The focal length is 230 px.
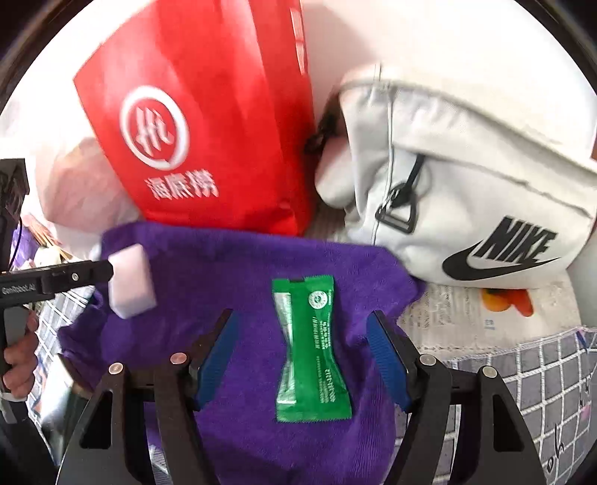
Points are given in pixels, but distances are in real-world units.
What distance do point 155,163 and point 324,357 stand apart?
0.231m

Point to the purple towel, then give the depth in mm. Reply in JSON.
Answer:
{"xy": [256, 348], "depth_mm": 178}

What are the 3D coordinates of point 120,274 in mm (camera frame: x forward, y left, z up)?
(201, 208, -23)

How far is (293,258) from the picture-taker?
208 mm

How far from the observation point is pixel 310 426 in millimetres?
132

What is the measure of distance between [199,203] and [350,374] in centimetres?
20.4

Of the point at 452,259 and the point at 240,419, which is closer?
the point at 240,419

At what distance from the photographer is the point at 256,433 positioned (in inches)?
5.22

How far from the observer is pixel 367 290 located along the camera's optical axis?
0.572ft

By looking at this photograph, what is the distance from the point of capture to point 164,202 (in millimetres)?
221

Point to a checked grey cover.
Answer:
(541,373)

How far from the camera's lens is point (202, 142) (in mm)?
153

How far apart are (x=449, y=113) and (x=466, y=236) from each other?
0.091 meters

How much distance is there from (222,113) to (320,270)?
0.153 metres

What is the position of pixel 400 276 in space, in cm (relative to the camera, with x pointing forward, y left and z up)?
(16.6, -7.5, -1.7)

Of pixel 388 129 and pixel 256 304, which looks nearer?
pixel 388 129

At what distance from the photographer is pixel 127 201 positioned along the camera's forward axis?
0.839 ft

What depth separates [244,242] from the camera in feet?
0.709

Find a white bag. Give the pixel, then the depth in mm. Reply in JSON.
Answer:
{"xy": [466, 179], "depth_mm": 123}

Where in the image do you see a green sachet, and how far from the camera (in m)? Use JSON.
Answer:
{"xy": [312, 353], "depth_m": 0.165}

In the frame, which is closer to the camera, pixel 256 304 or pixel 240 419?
pixel 240 419
